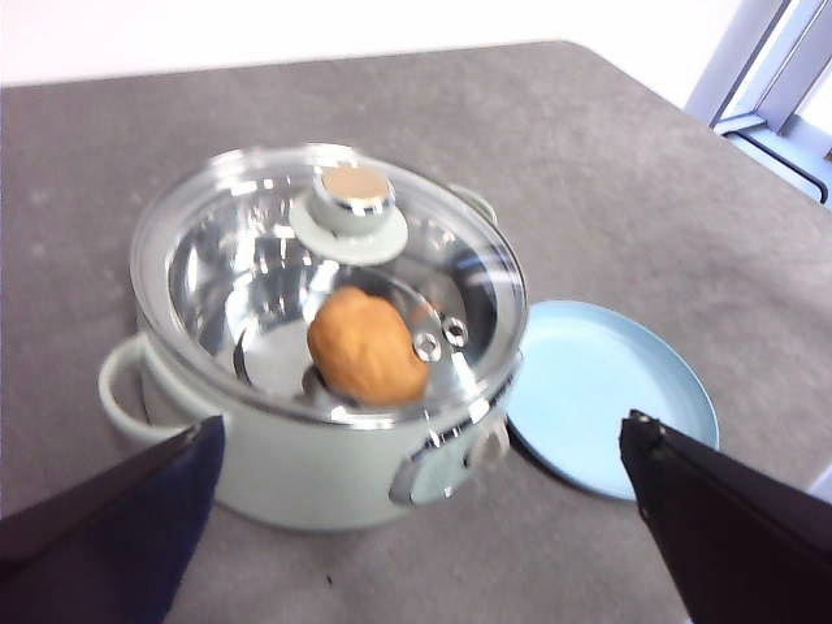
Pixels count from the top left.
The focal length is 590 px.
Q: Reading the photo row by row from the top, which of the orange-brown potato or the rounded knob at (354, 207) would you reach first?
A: the rounded knob
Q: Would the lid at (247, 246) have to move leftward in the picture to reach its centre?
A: no
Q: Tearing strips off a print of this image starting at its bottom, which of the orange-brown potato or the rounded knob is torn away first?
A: the orange-brown potato
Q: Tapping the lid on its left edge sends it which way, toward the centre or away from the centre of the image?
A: toward the centre
